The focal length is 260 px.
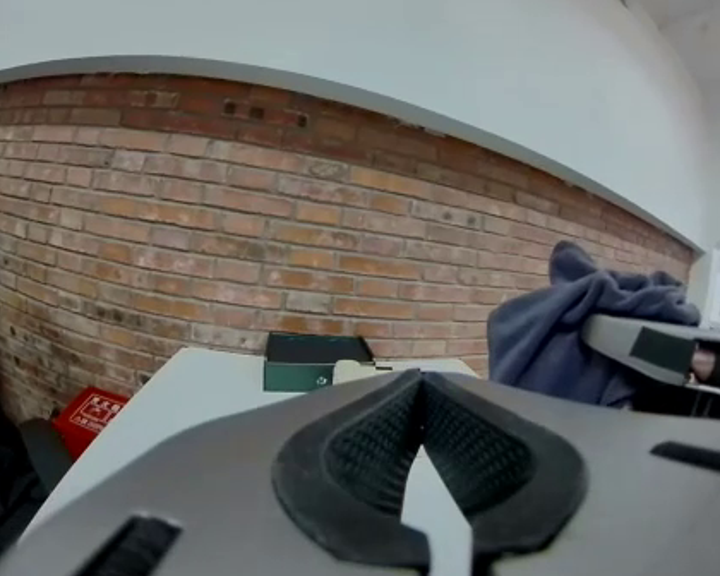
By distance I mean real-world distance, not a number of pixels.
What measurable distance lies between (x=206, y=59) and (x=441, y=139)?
2.101 ft

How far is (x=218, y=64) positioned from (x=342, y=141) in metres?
0.353

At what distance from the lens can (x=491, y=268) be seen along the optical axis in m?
0.762

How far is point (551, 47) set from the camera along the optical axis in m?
0.481

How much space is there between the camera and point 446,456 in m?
0.092

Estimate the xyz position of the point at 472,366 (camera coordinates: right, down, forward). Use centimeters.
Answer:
(37.0, 27.9, 82.6)

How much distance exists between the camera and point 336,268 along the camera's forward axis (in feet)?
2.274

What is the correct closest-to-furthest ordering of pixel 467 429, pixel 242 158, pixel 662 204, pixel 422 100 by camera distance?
pixel 467 429
pixel 422 100
pixel 242 158
pixel 662 204

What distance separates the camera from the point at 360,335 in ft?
2.434

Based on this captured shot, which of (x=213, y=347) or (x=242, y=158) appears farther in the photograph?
(x=213, y=347)

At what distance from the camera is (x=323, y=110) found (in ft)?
1.957

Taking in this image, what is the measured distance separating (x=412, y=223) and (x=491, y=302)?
0.383 meters

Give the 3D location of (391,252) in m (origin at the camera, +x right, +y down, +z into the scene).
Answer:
(0.085, -0.096, 0.705)

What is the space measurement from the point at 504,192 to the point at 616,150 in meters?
0.577

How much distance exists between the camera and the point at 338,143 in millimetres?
622

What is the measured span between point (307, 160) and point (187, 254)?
39.1 centimetres

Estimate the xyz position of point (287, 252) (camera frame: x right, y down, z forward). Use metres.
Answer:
(-0.188, -0.086, 0.668)

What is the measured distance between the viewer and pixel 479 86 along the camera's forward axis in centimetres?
49.8

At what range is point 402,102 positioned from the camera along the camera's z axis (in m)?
0.493

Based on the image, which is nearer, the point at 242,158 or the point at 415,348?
the point at 242,158

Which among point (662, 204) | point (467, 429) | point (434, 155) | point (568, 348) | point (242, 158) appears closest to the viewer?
point (467, 429)

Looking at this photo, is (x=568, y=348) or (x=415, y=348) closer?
(x=568, y=348)

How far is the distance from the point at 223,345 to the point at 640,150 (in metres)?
1.783
